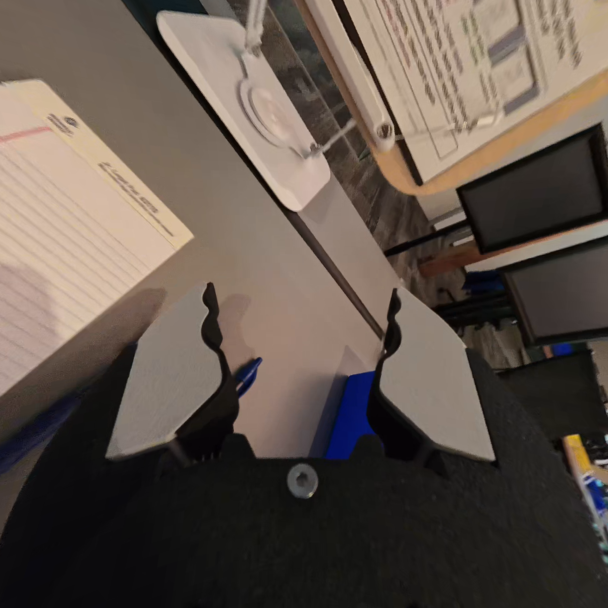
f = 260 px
is the camera less than 0.33 meters away from point (122, 276)
(Y/N)
Y
is the camera less than 1 meter away from point (526, 262)
(Y/N)
Y
is the camera less than 0.16 meters away from point (162, 40)
(Y/N)
N
